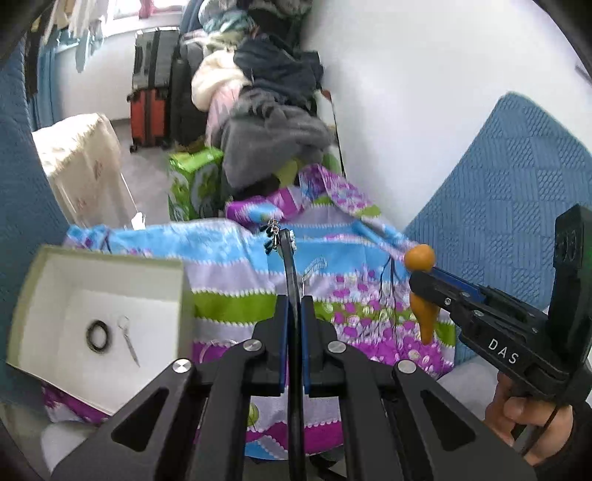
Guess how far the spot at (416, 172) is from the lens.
about 0.534 m
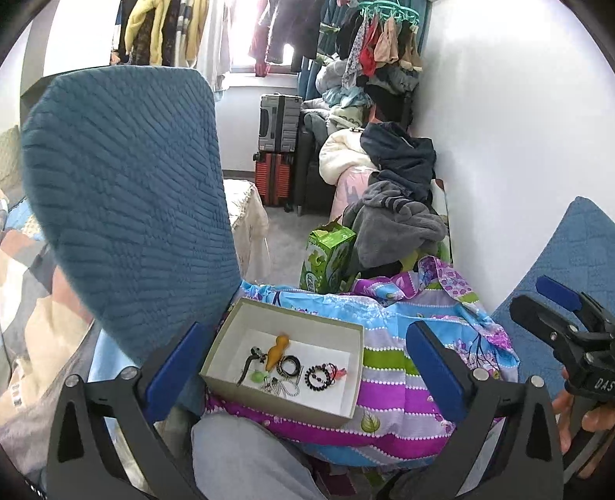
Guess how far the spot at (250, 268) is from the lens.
about 0.930 m
